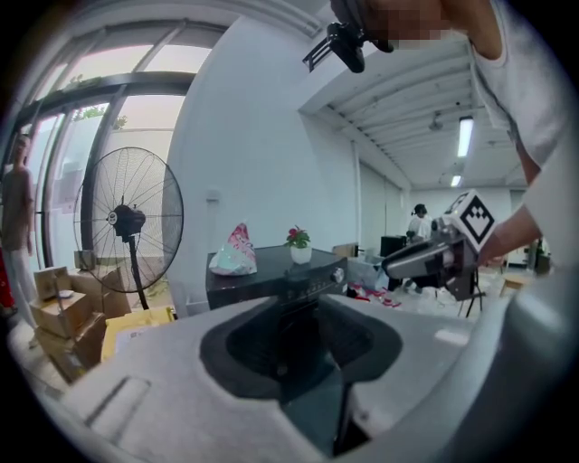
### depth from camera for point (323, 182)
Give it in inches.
60.2 inches.

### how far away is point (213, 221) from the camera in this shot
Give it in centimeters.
93.5 centimeters.

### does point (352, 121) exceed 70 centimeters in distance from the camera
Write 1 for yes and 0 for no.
1

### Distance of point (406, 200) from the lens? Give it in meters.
4.027 meters.

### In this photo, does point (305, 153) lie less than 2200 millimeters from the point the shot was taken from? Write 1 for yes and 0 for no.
1

